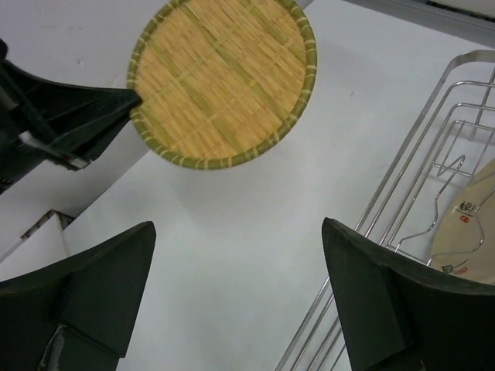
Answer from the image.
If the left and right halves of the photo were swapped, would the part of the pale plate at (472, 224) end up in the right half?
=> no
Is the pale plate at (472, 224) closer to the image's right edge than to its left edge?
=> yes
